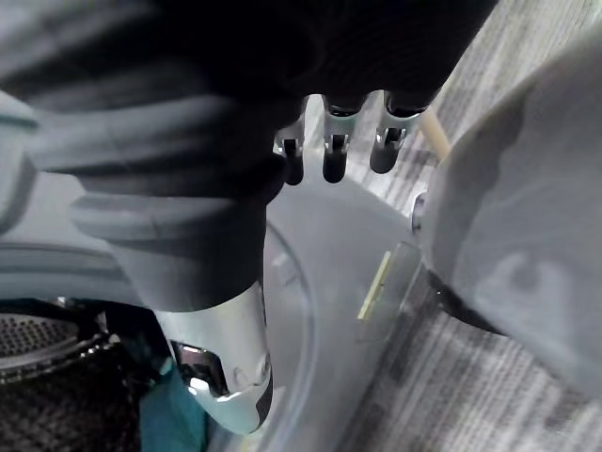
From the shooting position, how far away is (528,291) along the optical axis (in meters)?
0.114

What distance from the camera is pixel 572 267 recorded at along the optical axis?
11.2 cm

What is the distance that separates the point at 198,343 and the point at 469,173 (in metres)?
0.142

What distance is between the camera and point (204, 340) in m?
0.066

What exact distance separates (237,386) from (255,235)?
43 millimetres

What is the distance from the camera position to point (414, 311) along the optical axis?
0.473 metres

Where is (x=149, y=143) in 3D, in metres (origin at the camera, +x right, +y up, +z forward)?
(-0.022, 0.014, 0.044)

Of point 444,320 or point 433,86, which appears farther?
point 444,320

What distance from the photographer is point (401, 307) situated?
1.554 feet

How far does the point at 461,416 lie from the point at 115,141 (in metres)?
0.520

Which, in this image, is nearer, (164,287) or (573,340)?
(164,287)

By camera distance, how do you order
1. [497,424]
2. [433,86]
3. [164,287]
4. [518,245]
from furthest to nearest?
[497,424], [518,245], [433,86], [164,287]

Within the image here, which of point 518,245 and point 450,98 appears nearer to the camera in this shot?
point 518,245

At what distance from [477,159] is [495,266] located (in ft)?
0.164

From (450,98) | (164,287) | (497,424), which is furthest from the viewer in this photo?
(450,98)

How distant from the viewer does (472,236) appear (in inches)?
5.37

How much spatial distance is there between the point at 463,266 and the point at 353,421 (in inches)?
17.84

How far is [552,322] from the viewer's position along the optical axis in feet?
0.363

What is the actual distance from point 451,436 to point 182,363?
1.604 ft

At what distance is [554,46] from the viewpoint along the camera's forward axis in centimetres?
44.3

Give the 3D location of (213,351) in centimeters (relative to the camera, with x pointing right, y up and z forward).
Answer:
(-1.9, -2.8, 6.7)

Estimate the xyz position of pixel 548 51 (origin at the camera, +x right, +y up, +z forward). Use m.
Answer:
(0.410, 0.295, 0.447)

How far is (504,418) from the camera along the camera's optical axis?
0.373 m
